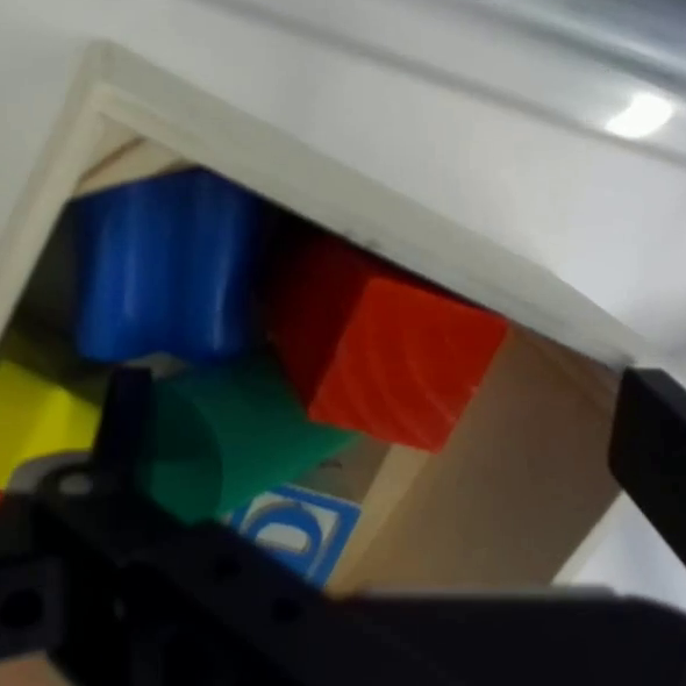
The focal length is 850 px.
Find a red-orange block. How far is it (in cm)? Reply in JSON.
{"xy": [386, 347], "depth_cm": 13.5}
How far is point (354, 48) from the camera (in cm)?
18.8
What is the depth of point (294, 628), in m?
0.082
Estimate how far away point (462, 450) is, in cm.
21.0
